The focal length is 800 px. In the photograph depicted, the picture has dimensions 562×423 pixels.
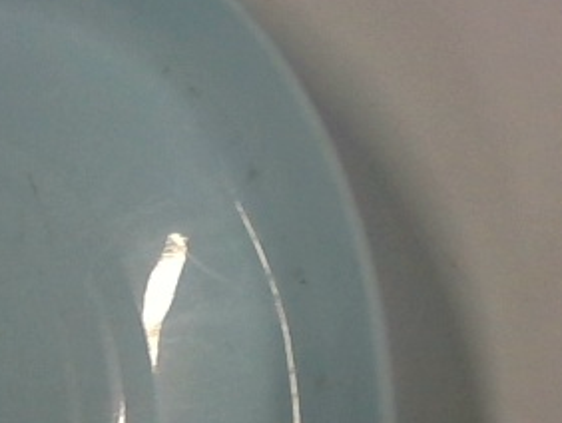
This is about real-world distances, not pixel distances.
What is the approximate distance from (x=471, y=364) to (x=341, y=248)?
2.4 centimetres

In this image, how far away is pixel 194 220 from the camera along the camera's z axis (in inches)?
4.52

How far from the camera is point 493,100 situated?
11.4cm

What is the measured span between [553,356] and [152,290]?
5.4cm

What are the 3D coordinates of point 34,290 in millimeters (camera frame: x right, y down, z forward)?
(-37, 12, 119)

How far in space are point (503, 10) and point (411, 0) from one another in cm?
1.3

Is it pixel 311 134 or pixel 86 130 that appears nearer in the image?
pixel 311 134

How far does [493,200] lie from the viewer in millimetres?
110

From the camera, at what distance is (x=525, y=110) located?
0.112 m

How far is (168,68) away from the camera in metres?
0.122

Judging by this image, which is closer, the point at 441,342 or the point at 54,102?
the point at 441,342

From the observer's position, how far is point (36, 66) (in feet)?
0.432

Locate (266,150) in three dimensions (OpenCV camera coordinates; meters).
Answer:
(-0.002, -0.008, 0.109)

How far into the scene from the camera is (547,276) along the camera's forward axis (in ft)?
0.345

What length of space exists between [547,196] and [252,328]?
0.042 meters

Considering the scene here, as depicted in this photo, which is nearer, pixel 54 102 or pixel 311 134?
pixel 311 134

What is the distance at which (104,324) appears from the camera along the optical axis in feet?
0.373

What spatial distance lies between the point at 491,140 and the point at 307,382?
0.136ft

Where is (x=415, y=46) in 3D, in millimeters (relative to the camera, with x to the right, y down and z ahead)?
(19, -23, 120)

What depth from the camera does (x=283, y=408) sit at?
0.329 feet
